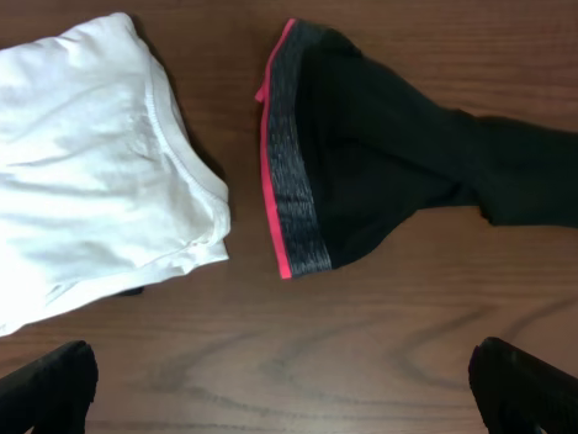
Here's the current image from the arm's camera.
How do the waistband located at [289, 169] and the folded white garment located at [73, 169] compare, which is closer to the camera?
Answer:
The folded white garment is the nearer one.
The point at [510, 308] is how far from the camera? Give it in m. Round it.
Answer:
About 0.38m from the camera.
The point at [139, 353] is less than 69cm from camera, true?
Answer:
Yes
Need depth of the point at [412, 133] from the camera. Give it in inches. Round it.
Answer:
About 14in.
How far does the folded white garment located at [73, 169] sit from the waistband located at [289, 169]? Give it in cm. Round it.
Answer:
About 18cm apart.
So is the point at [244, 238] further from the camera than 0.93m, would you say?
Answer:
No
